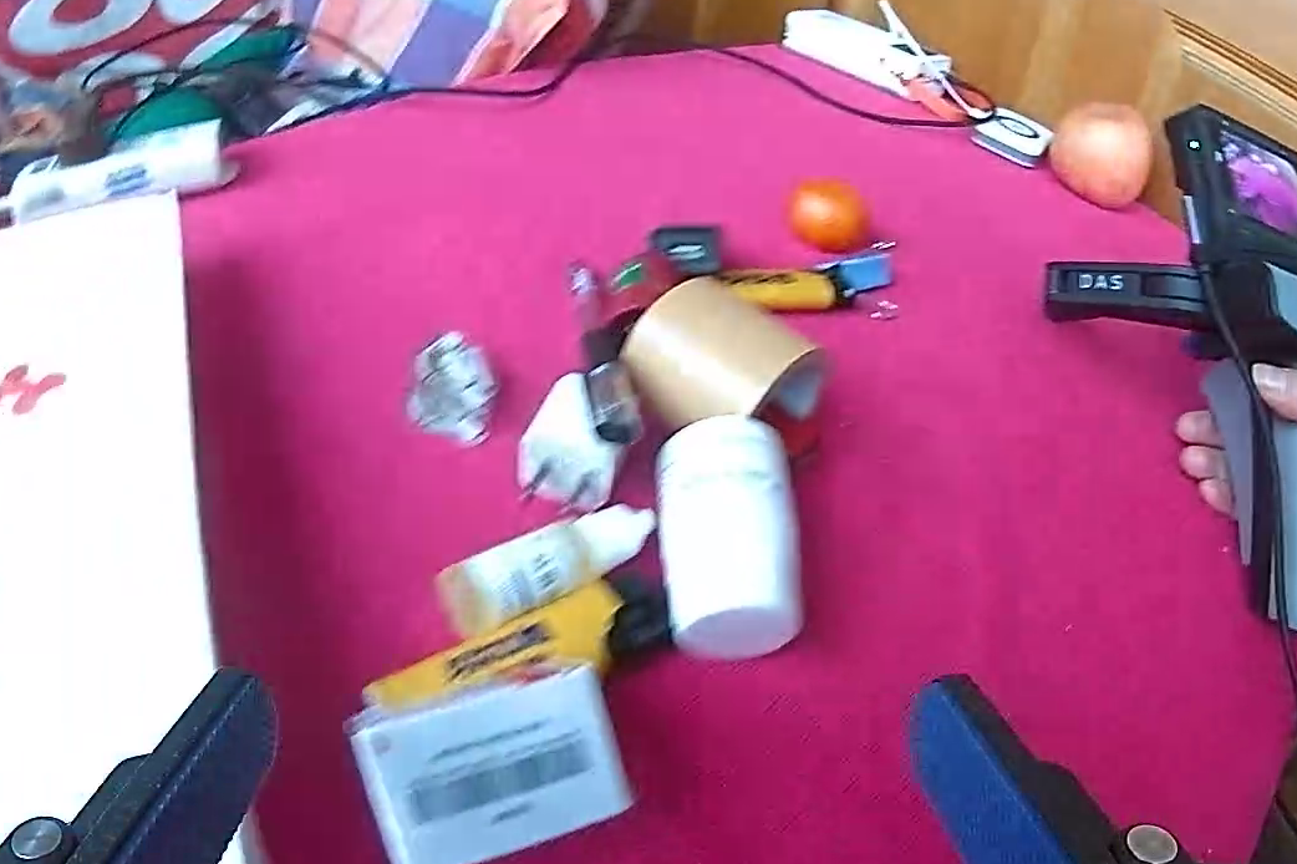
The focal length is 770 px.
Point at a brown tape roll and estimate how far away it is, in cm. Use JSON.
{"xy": [715, 350], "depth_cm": 22.5}
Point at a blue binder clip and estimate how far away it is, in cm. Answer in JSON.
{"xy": [861, 272], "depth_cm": 32.7}
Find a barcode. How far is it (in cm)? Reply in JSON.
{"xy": [497, 773], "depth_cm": 13.7}
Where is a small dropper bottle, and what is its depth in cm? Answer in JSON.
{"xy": [534, 574], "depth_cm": 19.3}
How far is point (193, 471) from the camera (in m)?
0.173
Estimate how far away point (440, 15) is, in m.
0.503
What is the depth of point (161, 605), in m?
0.187
